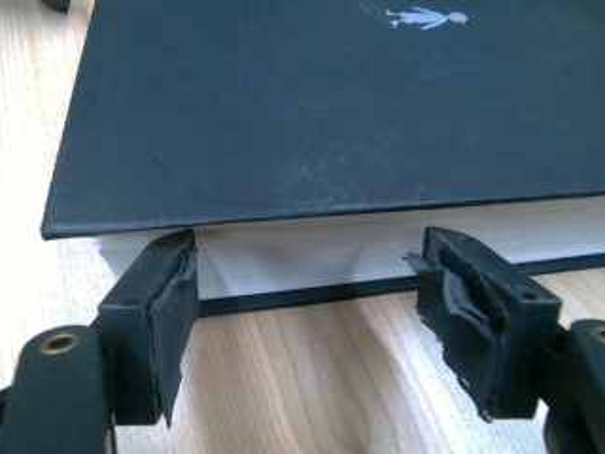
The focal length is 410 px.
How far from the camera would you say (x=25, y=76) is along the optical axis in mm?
163

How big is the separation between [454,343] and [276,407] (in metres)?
0.051

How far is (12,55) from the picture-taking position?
0.169m

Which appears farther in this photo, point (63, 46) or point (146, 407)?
point (63, 46)

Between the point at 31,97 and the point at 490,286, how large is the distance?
0.576 ft

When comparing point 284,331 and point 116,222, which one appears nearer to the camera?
point 116,222

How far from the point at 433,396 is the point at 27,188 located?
14.4 centimetres

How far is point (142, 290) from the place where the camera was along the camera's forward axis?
0.067 m

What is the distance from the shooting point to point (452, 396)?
0.114m

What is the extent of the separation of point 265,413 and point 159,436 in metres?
0.027

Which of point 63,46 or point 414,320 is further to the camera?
point 63,46

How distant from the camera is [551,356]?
0.067 m

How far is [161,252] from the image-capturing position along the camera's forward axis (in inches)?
3.16

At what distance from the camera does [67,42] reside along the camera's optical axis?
0.178 metres

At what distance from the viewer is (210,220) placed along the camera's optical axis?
79 millimetres

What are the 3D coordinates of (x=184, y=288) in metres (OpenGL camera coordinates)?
(-0.023, -0.012, -0.078)

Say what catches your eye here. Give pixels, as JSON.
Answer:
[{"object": "white page block", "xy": [328, 256]}]

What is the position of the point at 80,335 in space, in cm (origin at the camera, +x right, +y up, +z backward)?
(-3.4, -1.7, -6.1)
